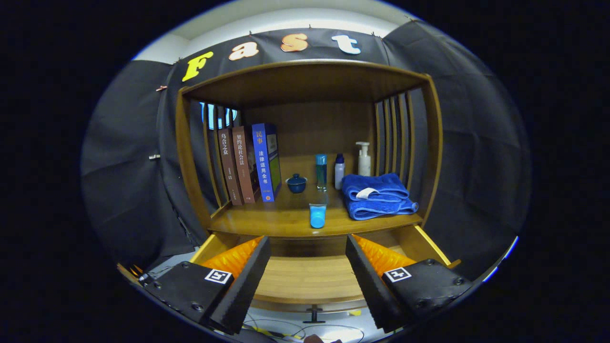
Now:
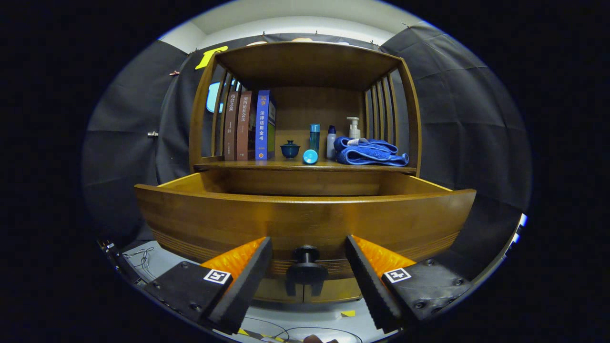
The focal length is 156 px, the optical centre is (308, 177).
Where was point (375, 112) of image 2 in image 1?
[388, 131]
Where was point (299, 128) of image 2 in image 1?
[304, 153]
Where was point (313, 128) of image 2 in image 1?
[319, 160]
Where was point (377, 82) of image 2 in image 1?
[392, 97]
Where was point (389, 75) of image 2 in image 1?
[407, 93]
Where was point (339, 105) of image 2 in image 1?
[346, 122]
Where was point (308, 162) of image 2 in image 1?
[315, 225]
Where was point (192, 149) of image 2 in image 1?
[199, 216]
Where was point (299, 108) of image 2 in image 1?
[302, 131]
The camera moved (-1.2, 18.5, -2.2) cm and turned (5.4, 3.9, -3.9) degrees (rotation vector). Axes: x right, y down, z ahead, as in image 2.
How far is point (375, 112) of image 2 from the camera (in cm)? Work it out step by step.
Same point in image 1: (388, 131)
Lens distortion: too large to triangulate
Depth: about 50.9 cm
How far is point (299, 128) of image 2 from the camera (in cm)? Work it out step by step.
Same point in image 1: (304, 153)
Lens distortion: too large to triangulate
Depth: about 62.2 cm
